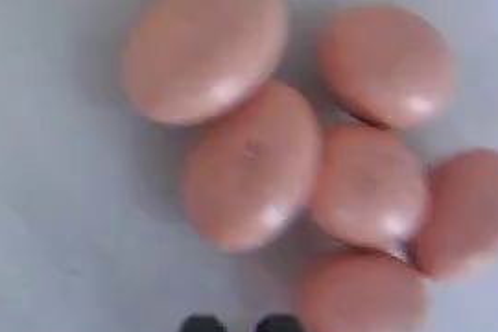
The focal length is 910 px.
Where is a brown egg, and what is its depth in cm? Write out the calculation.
Pixel: (207, 45)
Edges: (158, 0), (252, 93)
Apparent size = √((252 − 158)² + (93 − 0)²) = 132 px
Real size ≈ 4.1 cm
Distance = focal length × real size ÷ apparent size = 910 × 4.1 ÷ 132 = 28.3 cm
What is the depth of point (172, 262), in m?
0.32
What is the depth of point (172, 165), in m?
0.32
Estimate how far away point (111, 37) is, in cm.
30.0
